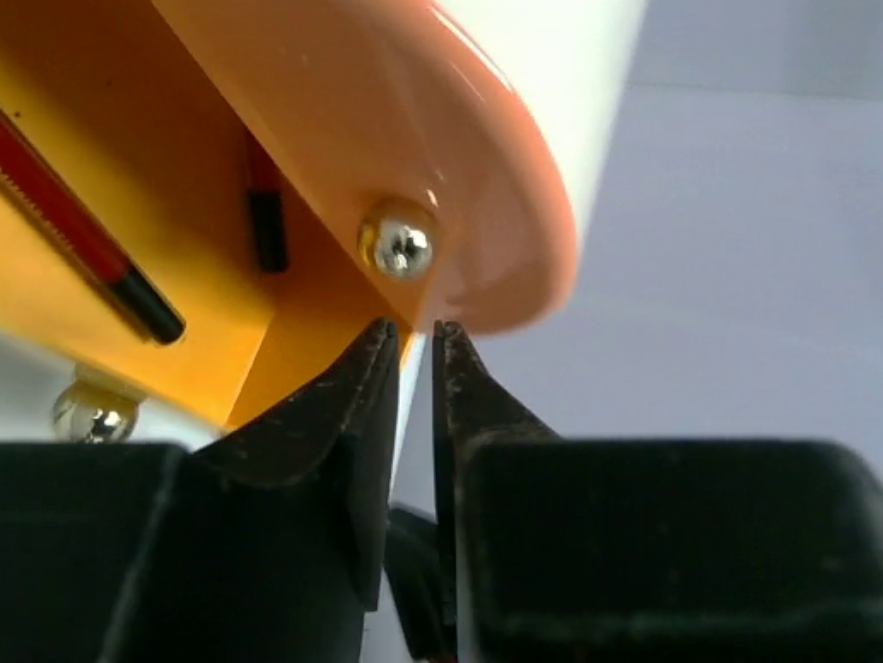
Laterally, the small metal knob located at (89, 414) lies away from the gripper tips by 9.3 cm left.
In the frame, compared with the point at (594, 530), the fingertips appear higher.
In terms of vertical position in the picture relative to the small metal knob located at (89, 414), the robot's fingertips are further up.
